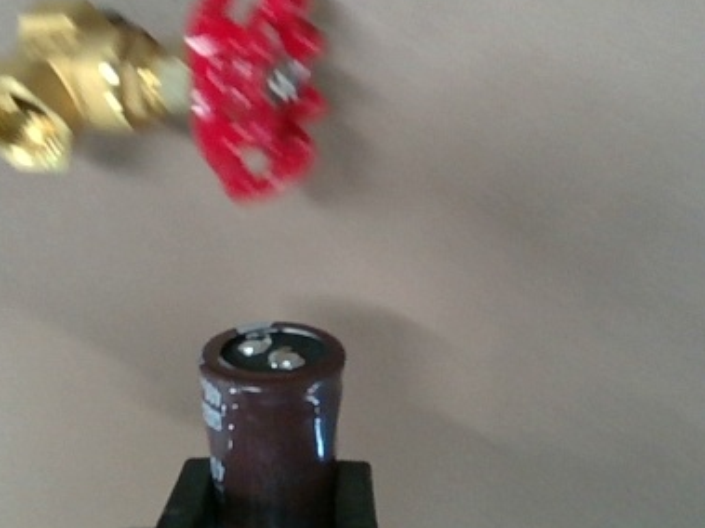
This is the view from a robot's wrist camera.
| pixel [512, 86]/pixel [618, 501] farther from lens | pixel [618, 501] |
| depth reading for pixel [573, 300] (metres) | 0.188 |
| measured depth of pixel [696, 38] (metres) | 0.163 |
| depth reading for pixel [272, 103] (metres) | 0.142 |
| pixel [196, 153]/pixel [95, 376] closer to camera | pixel [196, 153] |
